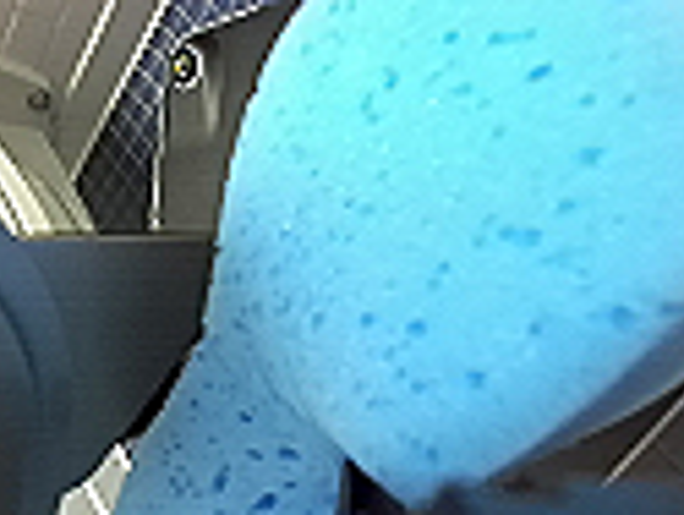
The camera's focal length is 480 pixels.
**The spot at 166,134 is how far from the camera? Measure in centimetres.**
Estimated at 58.9 centimetres.

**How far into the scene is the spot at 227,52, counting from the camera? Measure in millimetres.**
558 millimetres or so.

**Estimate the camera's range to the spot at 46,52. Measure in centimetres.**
Close to 86.7 centimetres.

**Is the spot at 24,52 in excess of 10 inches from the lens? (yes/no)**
Yes

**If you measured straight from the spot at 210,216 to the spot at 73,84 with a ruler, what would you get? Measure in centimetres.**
It comes to 62.6 centimetres.

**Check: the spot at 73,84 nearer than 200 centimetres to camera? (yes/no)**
Yes

